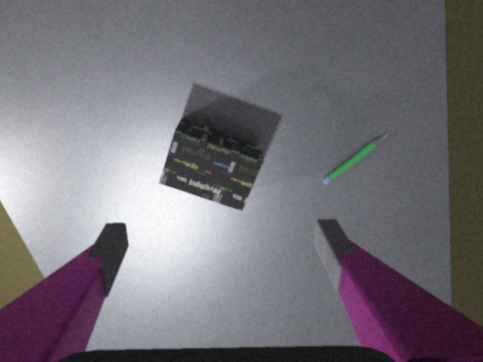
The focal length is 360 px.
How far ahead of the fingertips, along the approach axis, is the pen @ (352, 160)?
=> 264 millimeters.
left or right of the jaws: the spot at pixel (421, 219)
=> Right.
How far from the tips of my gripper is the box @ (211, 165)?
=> 232 millimeters.
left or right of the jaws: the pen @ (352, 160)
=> Right.
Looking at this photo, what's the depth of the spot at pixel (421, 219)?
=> 458 millimeters.
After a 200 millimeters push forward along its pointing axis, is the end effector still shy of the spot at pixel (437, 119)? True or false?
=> True.
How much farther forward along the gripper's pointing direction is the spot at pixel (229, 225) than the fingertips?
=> 278 millimeters.
